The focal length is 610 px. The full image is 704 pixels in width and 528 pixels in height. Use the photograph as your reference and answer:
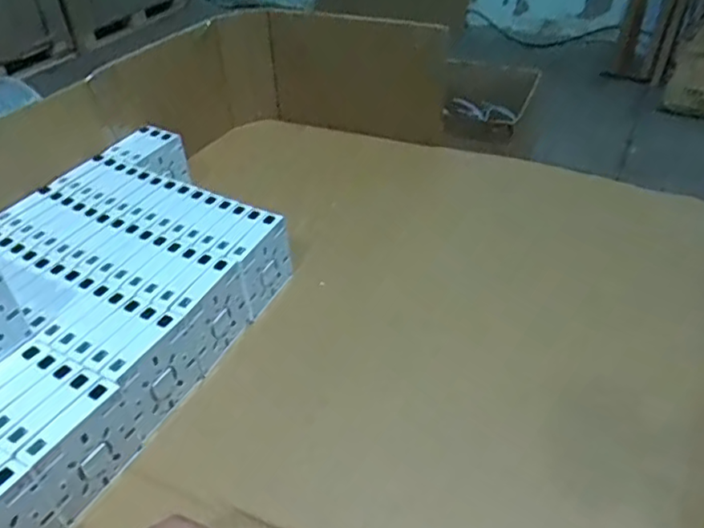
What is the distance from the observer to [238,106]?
98.6 cm

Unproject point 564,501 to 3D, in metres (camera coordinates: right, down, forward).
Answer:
(0.189, 0.211, 0.541)

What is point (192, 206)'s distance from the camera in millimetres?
692

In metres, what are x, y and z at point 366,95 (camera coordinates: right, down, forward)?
(0.025, -0.287, 1.038)

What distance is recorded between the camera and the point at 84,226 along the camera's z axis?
67.0 centimetres

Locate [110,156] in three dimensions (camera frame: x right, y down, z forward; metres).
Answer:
(-0.311, -0.138, 0.784)

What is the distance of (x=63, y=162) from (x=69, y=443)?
417 mm

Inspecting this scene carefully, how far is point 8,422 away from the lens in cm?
46.7

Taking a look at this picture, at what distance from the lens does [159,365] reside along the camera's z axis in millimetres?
542

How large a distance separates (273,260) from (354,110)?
1.661 ft

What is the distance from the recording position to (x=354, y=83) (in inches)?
39.98

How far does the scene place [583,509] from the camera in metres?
0.531

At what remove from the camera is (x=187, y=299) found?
57.1 cm

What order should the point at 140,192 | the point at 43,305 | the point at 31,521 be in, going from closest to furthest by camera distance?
1. the point at 31,521
2. the point at 43,305
3. the point at 140,192

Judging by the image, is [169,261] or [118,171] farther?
[118,171]

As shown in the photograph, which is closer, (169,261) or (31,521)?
(31,521)

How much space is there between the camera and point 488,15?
2.650m

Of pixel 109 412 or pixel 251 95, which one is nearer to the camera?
pixel 109 412

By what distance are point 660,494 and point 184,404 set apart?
43.1 cm

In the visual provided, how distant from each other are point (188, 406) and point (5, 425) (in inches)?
6.51

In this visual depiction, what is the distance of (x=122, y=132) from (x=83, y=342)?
1.273ft

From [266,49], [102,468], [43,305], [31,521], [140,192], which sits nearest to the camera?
[31,521]

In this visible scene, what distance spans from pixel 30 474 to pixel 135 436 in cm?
10.4
